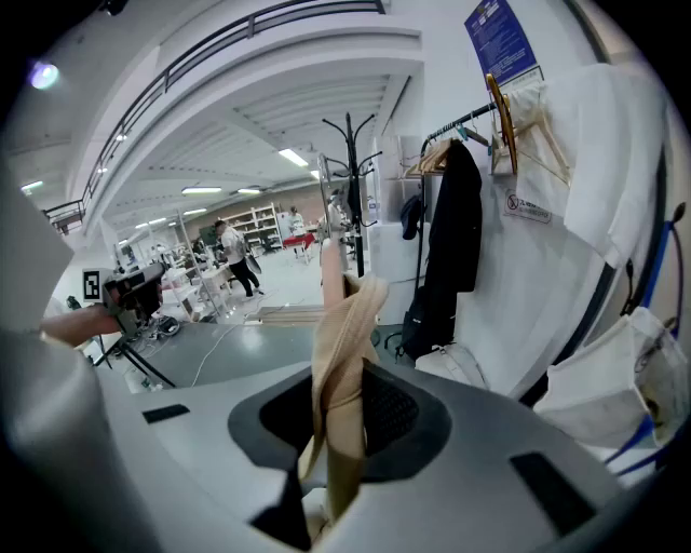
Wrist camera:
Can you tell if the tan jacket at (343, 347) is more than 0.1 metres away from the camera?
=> No
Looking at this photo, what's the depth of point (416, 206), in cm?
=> Around 94.5 centimetres.
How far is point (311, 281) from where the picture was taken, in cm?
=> About 344.8 centimetres from the camera.
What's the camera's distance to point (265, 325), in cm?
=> Roughly 187.2 centimetres.
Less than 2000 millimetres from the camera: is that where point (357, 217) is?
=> Yes
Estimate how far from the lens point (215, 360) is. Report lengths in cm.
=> It's about 133.8 centimetres away.
